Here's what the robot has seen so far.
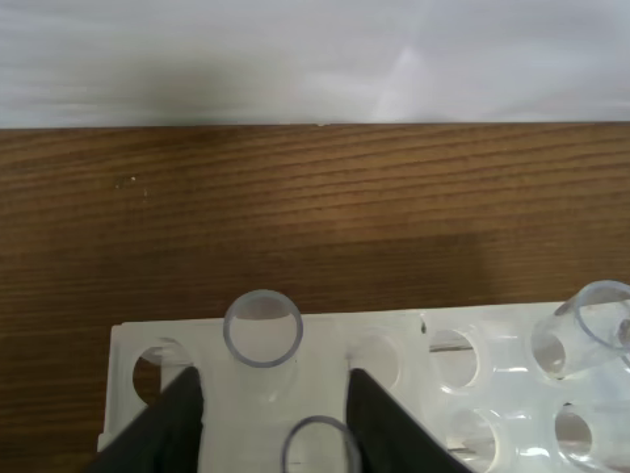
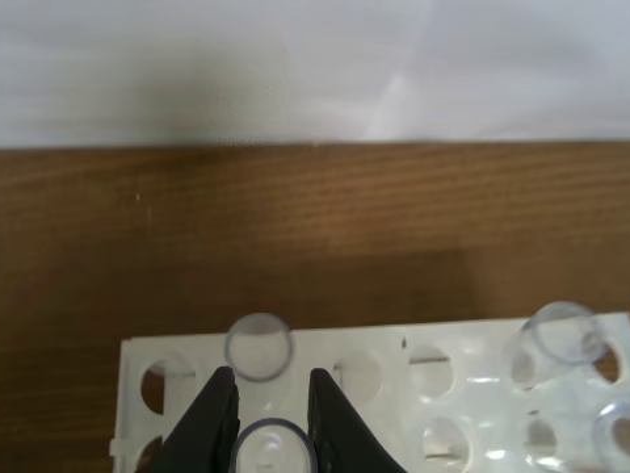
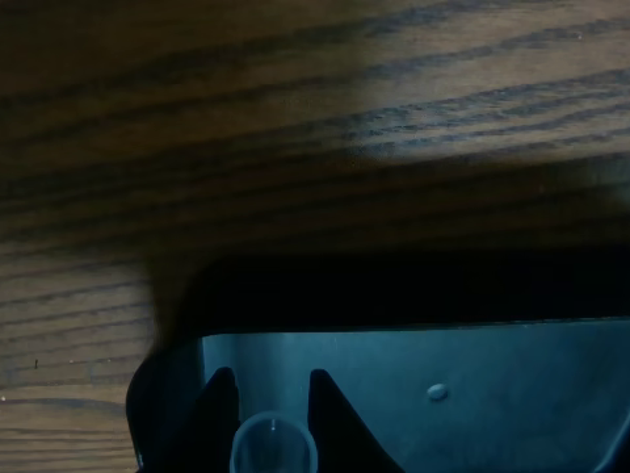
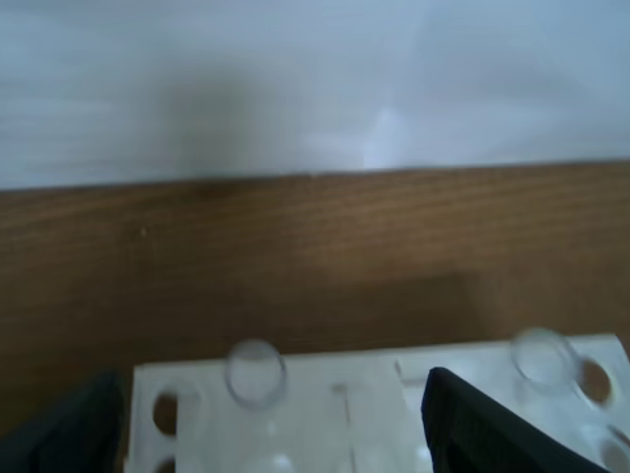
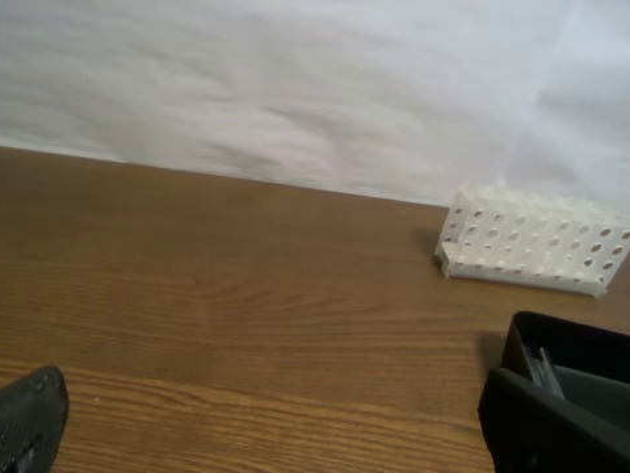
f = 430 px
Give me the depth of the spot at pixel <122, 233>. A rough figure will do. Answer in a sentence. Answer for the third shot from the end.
In camera coordinates, the spot at pixel <122, 233> has a depth of 112 mm.
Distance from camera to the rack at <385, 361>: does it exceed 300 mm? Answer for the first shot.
no
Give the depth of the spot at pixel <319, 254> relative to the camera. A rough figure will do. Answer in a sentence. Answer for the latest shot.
Seen from the camera, the spot at pixel <319, 254> lies at a depth of 490 mm.
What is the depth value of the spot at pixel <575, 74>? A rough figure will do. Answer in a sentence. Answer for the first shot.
The depth of the spot at pixel <575, 74> is 266 mm.
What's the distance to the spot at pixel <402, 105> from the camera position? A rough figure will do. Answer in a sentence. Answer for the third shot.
The depth of the spot at pixel <402, 105> is 109 mm.
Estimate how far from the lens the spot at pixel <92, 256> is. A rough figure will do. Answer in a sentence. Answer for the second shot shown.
The spot at pixel <92, 256> is at a depth of 233 mm.
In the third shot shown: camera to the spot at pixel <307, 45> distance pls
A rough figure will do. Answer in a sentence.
Measured from the camera, the spot at pixel <307, 45> is 100 mm away.
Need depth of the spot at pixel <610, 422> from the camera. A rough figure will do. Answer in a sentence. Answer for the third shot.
Seen from the camera, the spot at pixel <610, 422> lies at a depth of 165 mm.
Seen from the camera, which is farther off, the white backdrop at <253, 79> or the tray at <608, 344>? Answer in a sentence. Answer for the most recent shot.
Between the white backdrop at <253, 79> and the tray at <608, 344>, the more distant from the lens is the white backdrop.
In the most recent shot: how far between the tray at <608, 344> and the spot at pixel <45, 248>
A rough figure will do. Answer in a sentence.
distance from the tray at <608, 344> to the spot at pixel <45, 248> is roughly 523 mm
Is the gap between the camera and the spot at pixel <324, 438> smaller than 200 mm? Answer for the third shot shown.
yes
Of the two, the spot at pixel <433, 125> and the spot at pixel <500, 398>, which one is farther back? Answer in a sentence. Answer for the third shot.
From the camera's viewpoint, the farther of the spot at pixel <433, 125> and the spot at pixel <500, 398> is the spot at pixel <500, 398>.
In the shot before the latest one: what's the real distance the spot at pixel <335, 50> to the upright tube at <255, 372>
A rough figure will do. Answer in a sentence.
A string stretched from the spot at pixel <335, 50> to the upright tube at <255, 372> would measure 157 mm.
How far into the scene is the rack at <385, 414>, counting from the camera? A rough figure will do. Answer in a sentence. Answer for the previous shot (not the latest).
The estimated depth of the rack at <385, 414> from the camera is 150 mm.
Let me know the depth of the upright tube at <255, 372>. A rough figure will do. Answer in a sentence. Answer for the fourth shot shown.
The upright tube at <255, 372> lies at roughly 150 mm from the camera.
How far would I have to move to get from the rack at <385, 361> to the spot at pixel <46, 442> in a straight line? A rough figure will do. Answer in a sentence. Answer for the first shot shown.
The straight-line distance between the rack at <385, 361> and the spot at pixel <46, 442> is 162 mm.
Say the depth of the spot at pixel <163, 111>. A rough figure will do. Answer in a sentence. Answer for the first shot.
The spot at pixel <163, 111> appears at a camera distance of 248 mm.
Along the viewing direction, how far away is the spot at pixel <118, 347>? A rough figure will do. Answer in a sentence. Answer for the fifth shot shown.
The distance between the lens and the spot at pixel <118, 347> is 318 mm.
